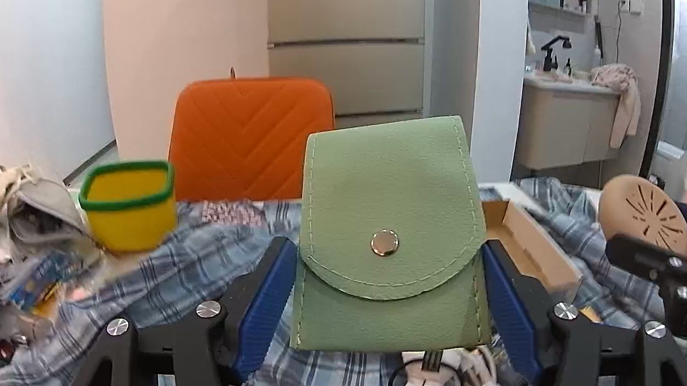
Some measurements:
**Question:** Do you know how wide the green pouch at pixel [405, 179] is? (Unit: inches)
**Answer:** The breadth of the green pouch at pixel [405, 179] is about 2.6 in.

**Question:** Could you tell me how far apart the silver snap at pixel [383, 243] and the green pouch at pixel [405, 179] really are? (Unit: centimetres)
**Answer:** The 3D distance between the silver snap at pixel [383, 243] and the green pouch at pixel [405, 179] comes to 2.6 cm.

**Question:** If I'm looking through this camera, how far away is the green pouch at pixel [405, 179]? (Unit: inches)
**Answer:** In camera coordinates, the green pouch at pixel [405, 179] has a depth of 4.9 in.

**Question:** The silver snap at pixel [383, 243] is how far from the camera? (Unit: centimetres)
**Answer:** The silver snap at pixel [383, 243] appears at a camera distance of 11.1 cm.

